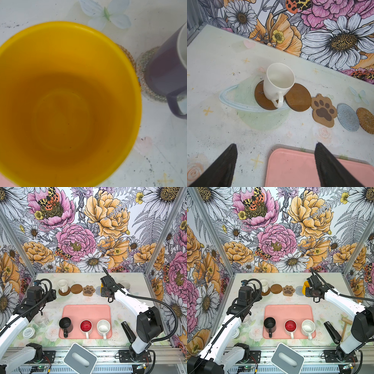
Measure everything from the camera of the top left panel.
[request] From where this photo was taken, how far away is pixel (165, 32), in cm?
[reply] 30.4 cm.
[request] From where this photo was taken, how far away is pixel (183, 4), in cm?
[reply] 32.2 cm.
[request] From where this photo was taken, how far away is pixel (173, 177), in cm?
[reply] 24.7 cm.
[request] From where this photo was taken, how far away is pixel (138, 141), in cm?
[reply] 25.0 cm.
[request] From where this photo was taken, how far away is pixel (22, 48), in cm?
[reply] 7.0 cm.
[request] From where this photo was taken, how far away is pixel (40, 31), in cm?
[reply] 6.9 cm.
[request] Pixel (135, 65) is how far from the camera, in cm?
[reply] 27.8 cm.
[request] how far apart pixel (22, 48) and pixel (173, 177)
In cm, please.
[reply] 29.5 cm.
